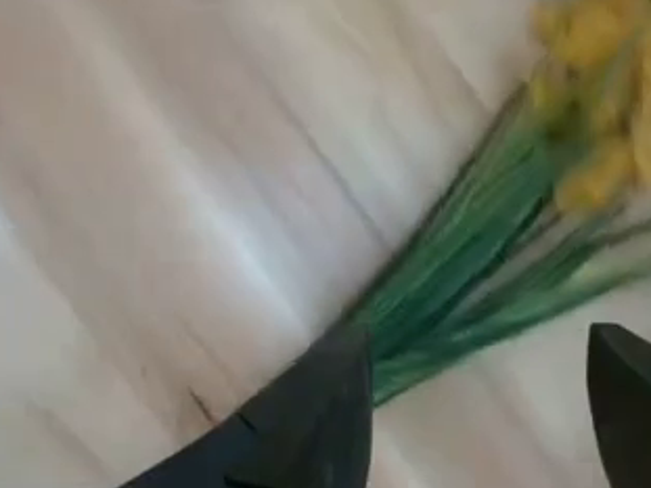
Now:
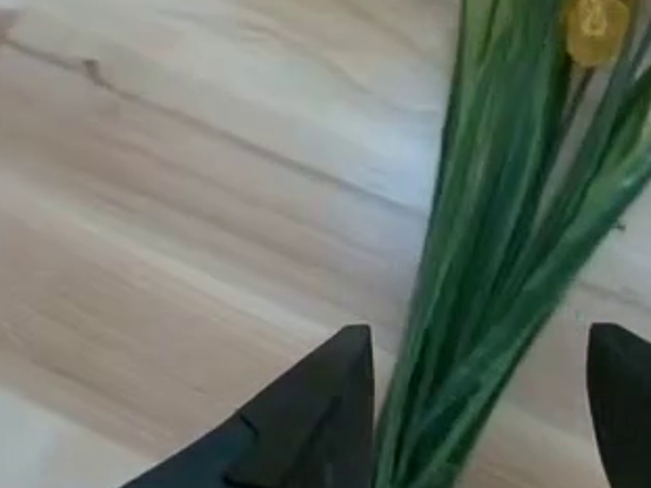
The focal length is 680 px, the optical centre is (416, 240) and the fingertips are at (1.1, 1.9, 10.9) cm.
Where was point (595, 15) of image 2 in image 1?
[603, 184]
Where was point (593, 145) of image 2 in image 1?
[543, 266]
